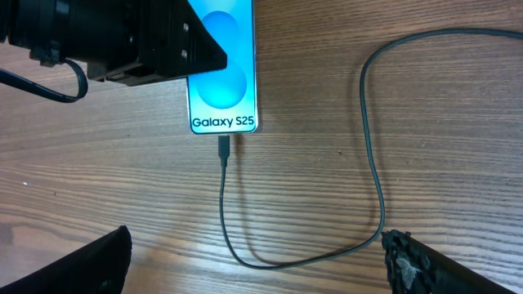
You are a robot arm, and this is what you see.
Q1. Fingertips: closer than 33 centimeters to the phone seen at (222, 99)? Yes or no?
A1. yes

